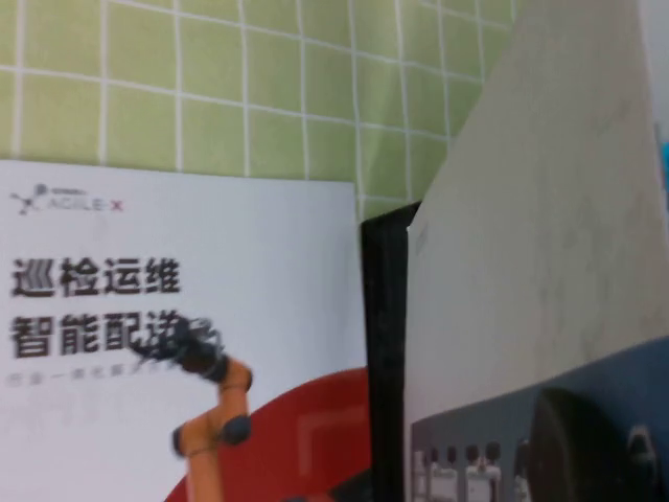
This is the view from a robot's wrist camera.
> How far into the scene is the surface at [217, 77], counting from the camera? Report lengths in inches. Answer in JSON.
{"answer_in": 14.8}
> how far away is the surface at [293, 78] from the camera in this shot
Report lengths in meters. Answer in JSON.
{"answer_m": 0.395}
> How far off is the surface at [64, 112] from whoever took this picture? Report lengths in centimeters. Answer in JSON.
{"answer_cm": 33.5}
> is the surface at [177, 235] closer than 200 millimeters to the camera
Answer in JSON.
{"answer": false}
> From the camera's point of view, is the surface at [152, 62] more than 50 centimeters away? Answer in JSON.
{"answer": false}
